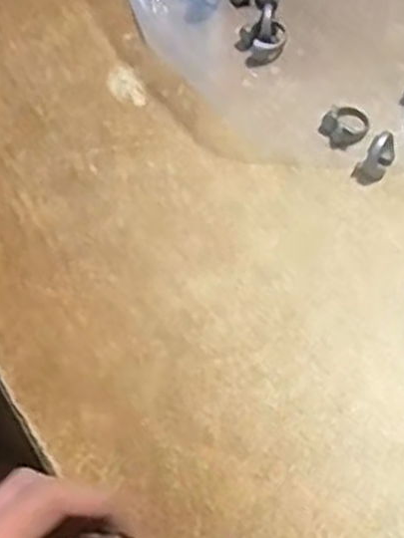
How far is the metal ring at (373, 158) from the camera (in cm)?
42.1
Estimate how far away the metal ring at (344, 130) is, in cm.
43.7
